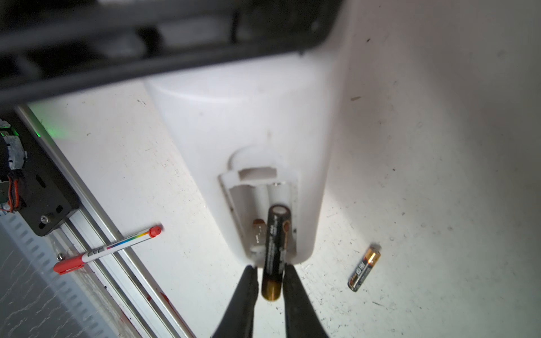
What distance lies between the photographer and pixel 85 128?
8.19 inches

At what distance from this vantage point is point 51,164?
0.219m

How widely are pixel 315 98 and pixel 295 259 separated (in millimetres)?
78

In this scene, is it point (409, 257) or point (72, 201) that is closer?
point (409, 257)

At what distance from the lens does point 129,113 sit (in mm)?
197

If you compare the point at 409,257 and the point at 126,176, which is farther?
the point at 126,176

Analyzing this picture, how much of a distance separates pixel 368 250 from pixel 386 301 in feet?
0.180

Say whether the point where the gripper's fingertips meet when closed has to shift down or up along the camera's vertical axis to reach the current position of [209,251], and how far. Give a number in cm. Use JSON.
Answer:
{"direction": "down", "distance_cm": 3.7}

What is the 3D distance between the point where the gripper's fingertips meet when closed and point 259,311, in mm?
157

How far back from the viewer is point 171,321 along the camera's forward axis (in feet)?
0.771

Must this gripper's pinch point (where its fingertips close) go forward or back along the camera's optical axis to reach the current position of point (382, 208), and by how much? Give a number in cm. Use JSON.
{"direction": "forward", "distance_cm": 8.1}

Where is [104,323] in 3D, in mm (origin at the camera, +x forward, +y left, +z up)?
(247, 215, -192)

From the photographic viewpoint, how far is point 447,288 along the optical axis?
178 millimetres

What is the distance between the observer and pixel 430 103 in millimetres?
156

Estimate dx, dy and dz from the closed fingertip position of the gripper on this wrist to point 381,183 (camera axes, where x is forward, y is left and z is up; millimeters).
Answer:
(77, -102, 36)

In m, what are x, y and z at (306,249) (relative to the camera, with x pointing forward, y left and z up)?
(0.096, -0.018, -0.040)

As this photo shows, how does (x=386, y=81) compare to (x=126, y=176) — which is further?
(x=126, y=176)

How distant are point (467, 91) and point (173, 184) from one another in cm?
27.5

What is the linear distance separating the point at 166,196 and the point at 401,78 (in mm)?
247

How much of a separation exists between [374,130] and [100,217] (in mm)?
311

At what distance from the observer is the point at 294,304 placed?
0.225 ft

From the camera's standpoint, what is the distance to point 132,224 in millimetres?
220

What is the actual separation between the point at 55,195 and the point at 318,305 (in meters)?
0.315

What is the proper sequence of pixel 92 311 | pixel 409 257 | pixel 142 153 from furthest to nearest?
pixel 92 311
pixel 142 153
pixel 409 257

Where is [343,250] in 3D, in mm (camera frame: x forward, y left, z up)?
(187, -73, -78)

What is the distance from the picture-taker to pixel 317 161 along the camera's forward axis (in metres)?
0.060

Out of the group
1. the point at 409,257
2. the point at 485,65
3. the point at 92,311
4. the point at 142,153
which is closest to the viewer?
the point at 485,65
